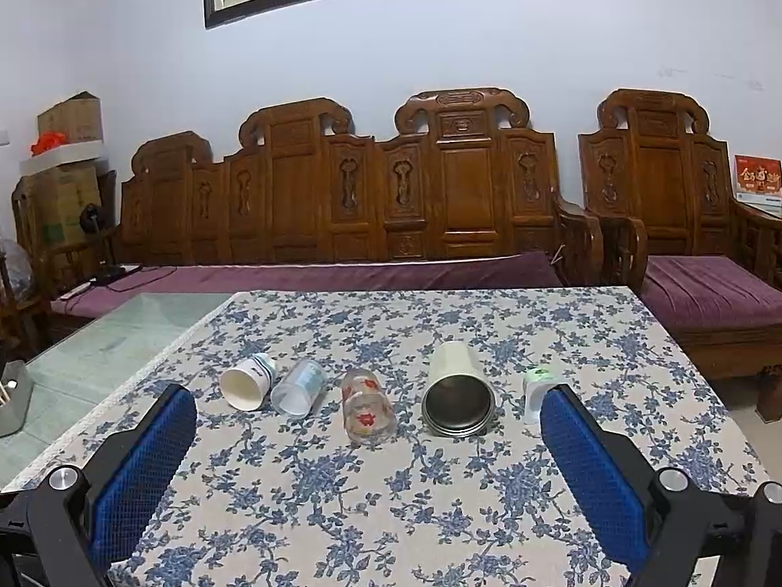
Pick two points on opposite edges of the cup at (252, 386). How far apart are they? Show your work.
Actual size ~ 6.8 cm
Opposite edges: (238, 363), (263, 403)
Apparent size = sqrt((263 - 238)**2 + (403 - 363)**2) = 47 px
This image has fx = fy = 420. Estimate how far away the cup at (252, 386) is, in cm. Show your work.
Depth = focal length * actual size / apparent size = 420 * 6.8 / 47 = 60.8 cm
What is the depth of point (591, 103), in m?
1.408
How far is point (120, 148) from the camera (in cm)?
201.7
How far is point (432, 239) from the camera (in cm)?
160.4
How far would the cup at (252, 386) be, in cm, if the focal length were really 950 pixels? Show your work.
Depth = focal length * actual size / apparent size = 950 * 6.8 / 47 = 137.4 cm
